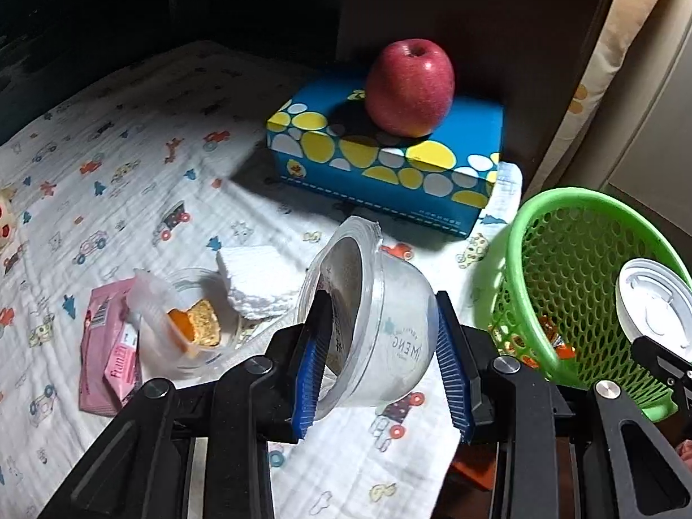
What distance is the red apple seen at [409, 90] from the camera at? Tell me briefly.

Looks like 26.9 cm.

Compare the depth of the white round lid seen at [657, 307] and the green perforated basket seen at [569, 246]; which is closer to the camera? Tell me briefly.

The white round lid, I think.

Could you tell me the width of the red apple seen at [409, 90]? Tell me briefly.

7.8 cm wide.

